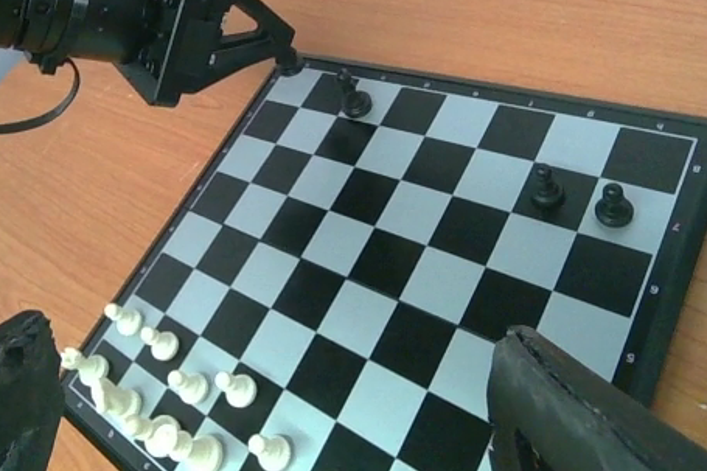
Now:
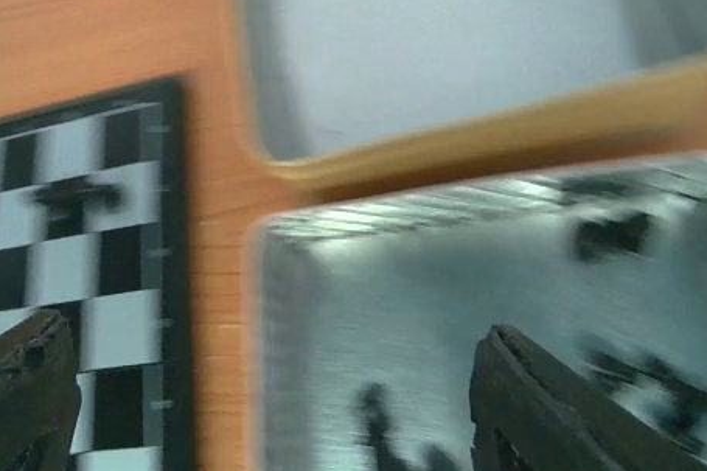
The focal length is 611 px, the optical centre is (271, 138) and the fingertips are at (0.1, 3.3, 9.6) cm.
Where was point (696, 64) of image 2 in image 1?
out of view
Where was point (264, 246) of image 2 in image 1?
out of view
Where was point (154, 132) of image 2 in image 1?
[682, 168]
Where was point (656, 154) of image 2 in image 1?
out of view
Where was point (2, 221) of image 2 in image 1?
[478, 176]
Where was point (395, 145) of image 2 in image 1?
out of view
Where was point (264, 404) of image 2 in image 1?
out of view
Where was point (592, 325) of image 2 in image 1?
out of view
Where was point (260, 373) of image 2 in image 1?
out of view
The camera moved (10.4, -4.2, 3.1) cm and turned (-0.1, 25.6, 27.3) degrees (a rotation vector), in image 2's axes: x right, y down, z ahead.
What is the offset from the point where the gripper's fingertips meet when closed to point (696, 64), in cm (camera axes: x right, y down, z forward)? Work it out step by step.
Match in image 1: out of view, so can't triangulate
Depth ≈ 20.2 cm
Right of the camera ≈ 14.3 cm
Down from the camera ≈ -2.5 cm
Offset = (right, down, depth) - fingertips = (14.3, -2.5, 20.2) - (0.1, 3.3, 9.6) = (14.2, -5.8, 10.6) cm
Would closing now pinch that exact spot? no
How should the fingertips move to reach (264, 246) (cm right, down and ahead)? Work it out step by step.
Match in image 1: out of view, so can't triangulate
Depth ≈ 24.0 cm
Right of the camera = (x - centre x) · depth / focal length = (264 - 271) · 24.0 / 611 = -0.3 cm
Down from the camera = (y - centre y) · depth / focal length = (246 - 138) · 24.0 / 611 = 4.2 cm
Offset = (right, down, depth) - fingertips = (-0.3, 4.2, 24.0) - (0.1, 3.3, 9.6) = (-0.4, 0.9, 14.4) cm
Would closing now pinch that exact spot? no
